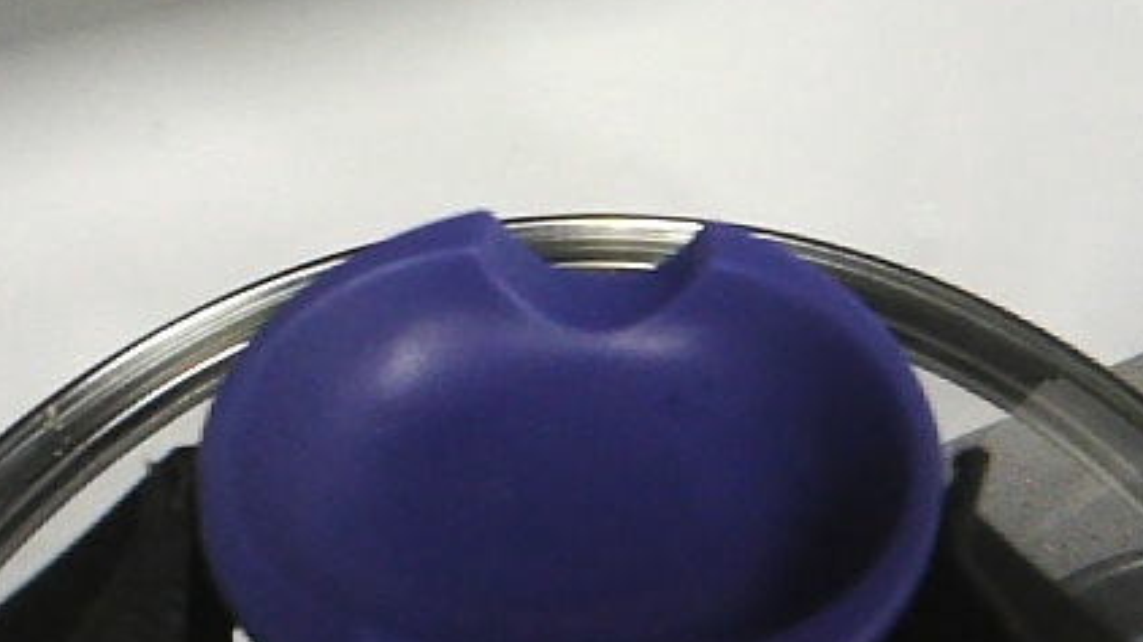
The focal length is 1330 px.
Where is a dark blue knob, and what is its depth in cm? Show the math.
Location: (553, 518)
Endpoints: (200, 477), (939, 511)
Span in the image = √((939 − 200)² + (511 − 477)²) = 740 px
Physical span ≈ 5.4 cm
Depth = focal length × physical span ÷ span in the image = 1330 × 5.4 ÷ 740 = 9.7 cm
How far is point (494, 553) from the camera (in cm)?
10.1
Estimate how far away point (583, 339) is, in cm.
11.3
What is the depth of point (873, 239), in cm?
50.0
